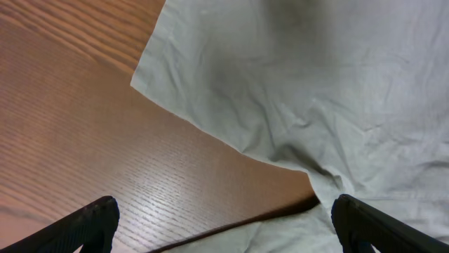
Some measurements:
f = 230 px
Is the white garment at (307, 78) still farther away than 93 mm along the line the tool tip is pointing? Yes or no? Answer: yes
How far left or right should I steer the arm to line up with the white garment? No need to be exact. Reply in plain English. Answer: Around 98 mm right.
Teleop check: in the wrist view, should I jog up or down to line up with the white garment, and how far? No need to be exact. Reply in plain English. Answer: That's 4 mm up, gripper frame.
